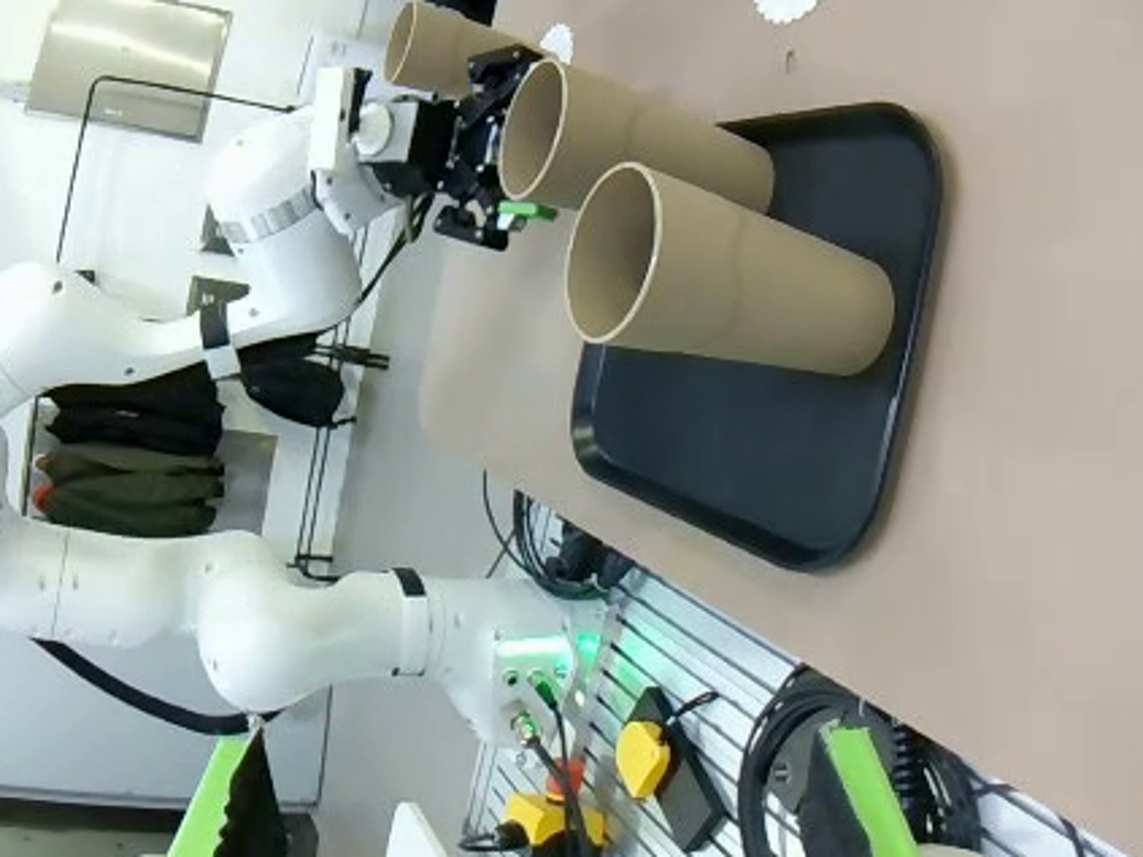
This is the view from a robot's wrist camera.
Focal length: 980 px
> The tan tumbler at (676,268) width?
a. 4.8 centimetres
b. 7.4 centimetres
b
